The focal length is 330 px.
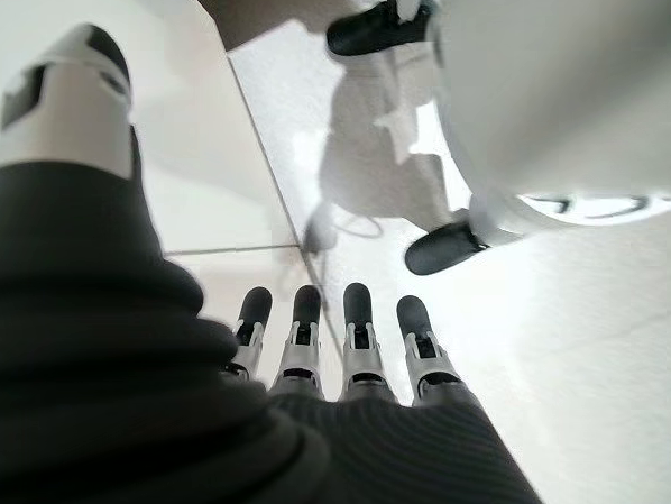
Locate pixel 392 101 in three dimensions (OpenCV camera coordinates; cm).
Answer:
(7.9, -21.3, 47.3)

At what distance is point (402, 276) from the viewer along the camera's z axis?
484 millimetres

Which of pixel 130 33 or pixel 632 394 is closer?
pixel 130 33

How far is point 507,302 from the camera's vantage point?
0.469 metres

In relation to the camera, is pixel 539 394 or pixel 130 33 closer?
pixel 130 33

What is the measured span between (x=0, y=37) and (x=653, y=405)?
27.81 inches

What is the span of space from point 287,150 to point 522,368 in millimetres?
452

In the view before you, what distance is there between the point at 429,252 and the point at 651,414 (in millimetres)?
350

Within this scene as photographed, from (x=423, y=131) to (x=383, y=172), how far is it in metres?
0.077

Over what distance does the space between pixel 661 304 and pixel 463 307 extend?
24.2 centimetres

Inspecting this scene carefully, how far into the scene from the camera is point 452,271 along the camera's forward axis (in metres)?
0.484

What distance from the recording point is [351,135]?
0.483 m

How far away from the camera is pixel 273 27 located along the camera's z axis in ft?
1.625

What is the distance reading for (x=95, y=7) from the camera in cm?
20.9

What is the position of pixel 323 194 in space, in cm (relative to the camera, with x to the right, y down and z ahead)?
(-1.8, -8.6, 49.4)

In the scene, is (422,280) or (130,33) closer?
(130,33)

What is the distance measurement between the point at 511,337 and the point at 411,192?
240 millimetres

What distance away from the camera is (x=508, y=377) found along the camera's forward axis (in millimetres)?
466

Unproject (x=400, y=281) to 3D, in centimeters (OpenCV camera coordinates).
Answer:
(9.2, 4.2, 48.4)

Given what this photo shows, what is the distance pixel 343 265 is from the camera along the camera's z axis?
0.493m

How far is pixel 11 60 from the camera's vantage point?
14.0 cm
